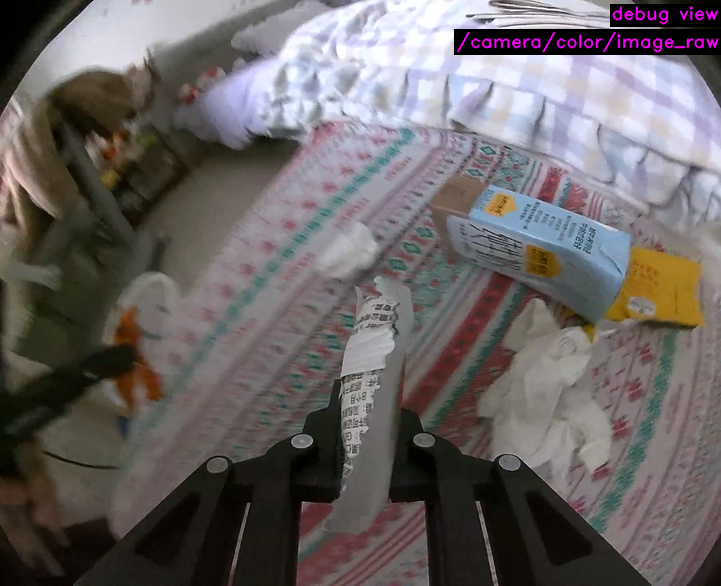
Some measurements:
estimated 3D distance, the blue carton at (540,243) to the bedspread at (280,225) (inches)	9
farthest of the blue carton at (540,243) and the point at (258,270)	point at (258,270)
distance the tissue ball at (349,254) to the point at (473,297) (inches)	3
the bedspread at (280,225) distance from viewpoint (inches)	10
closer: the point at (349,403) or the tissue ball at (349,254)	point at (349,403)
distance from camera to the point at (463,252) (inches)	7
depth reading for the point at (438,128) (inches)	8
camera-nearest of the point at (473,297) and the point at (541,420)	point at (541,420)
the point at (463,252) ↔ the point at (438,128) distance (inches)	6
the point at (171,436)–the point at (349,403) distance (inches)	8
